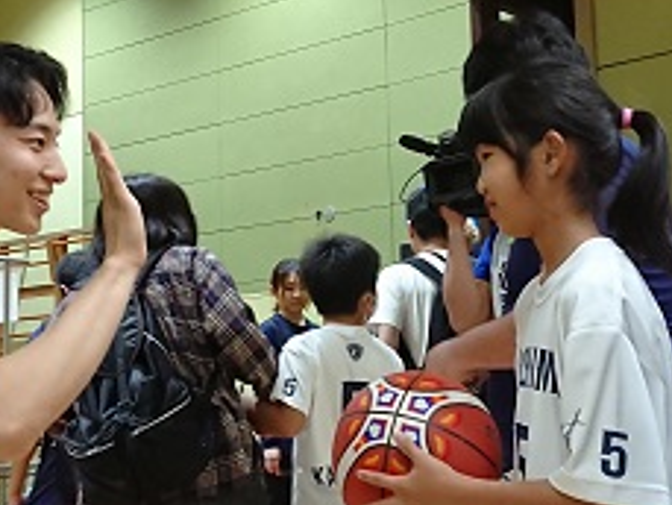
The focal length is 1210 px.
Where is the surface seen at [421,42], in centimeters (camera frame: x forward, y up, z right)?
(832, 144, 58)

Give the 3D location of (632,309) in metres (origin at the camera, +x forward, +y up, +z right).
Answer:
(1.69, -0.08, 0.41)

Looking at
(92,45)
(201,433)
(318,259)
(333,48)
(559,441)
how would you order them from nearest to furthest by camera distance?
1. (559,441)
2. (201,433)
3. (318,259)
4. (333,48)
5. (92,45)

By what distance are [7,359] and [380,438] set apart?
2.06 ft

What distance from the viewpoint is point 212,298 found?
2.88 m

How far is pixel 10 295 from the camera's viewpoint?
6558 millimetres

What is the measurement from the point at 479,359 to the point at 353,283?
129cm

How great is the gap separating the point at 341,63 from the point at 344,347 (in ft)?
18.1

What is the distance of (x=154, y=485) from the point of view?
2.80 m

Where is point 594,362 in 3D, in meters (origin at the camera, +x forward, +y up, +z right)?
(1.63, -0.15, 0.34)

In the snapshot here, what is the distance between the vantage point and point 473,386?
2828 mm

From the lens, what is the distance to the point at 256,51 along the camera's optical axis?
371 inches

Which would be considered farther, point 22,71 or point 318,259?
point 318,259

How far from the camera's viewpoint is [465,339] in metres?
2.34

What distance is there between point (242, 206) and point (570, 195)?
764 cm

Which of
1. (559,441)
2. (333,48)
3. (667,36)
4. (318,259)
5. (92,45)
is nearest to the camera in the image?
(559,441)

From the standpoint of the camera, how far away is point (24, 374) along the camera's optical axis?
1.43 metres

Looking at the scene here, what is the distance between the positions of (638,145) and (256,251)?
23.7 feet

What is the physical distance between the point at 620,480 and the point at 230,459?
1470 millimetres

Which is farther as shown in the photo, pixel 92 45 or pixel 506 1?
pixel 92 45

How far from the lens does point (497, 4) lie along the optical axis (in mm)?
4307

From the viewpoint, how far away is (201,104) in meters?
9.85

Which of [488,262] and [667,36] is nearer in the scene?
[488,262]
